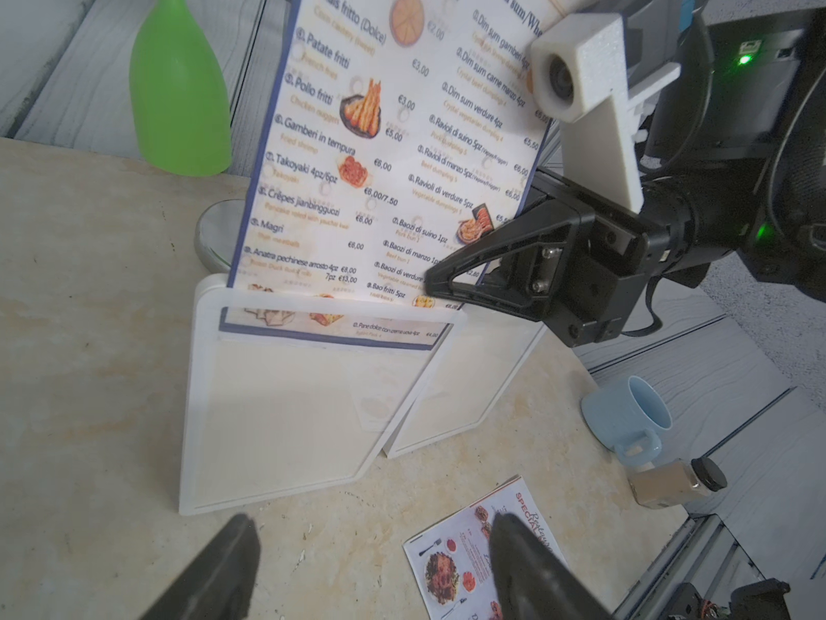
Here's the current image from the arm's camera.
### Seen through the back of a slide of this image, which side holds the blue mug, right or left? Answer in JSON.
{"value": "left"}

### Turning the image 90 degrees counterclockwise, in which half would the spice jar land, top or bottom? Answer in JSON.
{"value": "top"}

